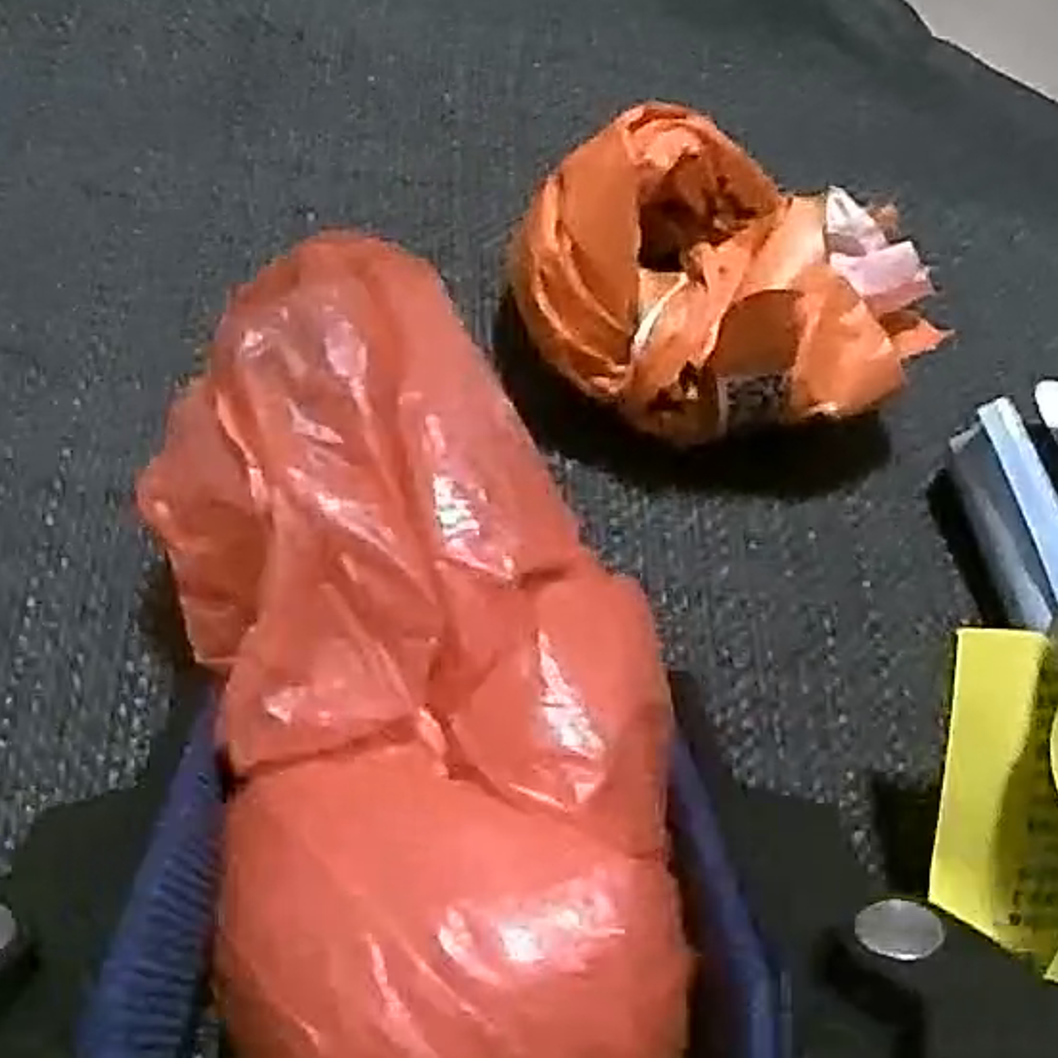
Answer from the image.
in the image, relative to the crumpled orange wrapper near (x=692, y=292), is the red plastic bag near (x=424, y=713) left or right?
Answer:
left
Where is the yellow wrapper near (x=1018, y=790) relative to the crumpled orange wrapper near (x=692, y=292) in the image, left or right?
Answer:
right
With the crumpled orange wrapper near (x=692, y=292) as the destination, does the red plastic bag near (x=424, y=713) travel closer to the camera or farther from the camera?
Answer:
farther
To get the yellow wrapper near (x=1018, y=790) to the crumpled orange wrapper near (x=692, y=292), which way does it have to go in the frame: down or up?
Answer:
up
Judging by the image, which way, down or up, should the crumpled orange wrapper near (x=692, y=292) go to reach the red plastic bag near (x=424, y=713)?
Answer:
down
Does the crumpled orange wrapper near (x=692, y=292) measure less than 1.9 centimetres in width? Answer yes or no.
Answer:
no
